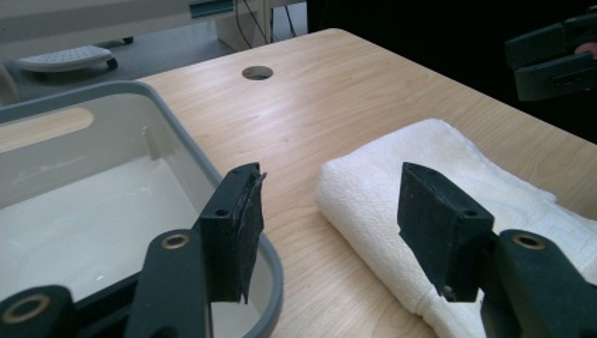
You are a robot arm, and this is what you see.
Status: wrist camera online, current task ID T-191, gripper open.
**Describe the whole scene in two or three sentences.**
A folded white towel lies on a light wood tabletop, next to a pale plastic bin with a grey rim on the left. The black fingers of a gripper reach in from the bottom of the view, and another dark mechanical part is at the upper right.

**how far is it the grey-rimmed bin at [176, 134] to the folded white towel at [437, 148]**
I'd say 9.2in.

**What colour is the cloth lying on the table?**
The cloth is white.

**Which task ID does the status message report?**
The reported task ID is T-191.

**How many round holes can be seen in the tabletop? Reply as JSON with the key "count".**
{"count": 1}

